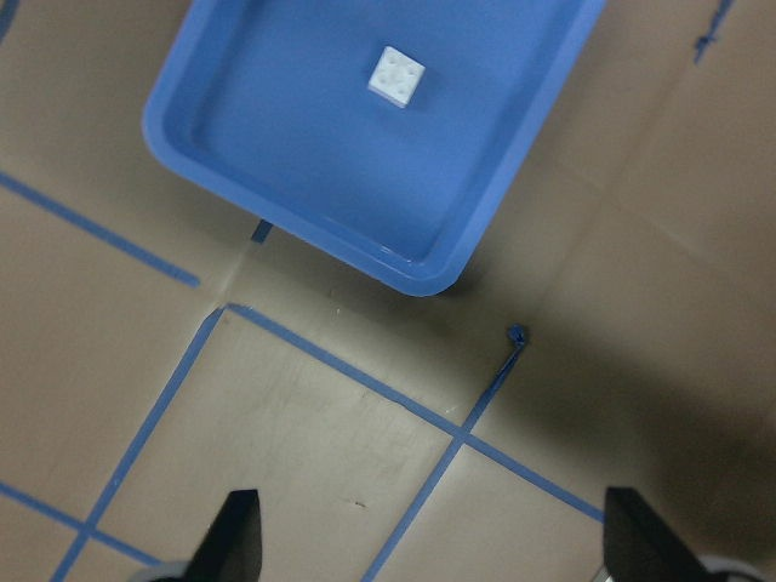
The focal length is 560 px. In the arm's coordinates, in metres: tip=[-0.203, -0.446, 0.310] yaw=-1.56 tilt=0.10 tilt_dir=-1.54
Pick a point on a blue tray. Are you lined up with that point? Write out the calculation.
Blue tray: at (262, 112)
Going straight down, the gripper lands at: (372, 318)
Offset right in the image ≈ -0.084 m
Offset up in the image ≈ 0.170 m
Image right, in the arm's axes = (cos(yaw), sin(yaw)) = (cos(-1.56), sin(-1.56)) = (0.011, -1.000)
Image up, in the arm's axes = (-sin(yaw), cos(yaw)) = (1.000, 0.011)
Move = offset right × image right + offset up × image up = -0.084 × (0.011, -1.000) + 0.170 × (1.000, 0.011) = (0.169, 0.086) m
Target = tip + move = (-0.203, -0.446) + (0.169, 0.086) = (-0.034, -0.360) m
Distance to move = √(0.169² + 0.086²) = 0.190 m
Lined up (within 0.02 m)? 0.190 ≥ 0.02, so no
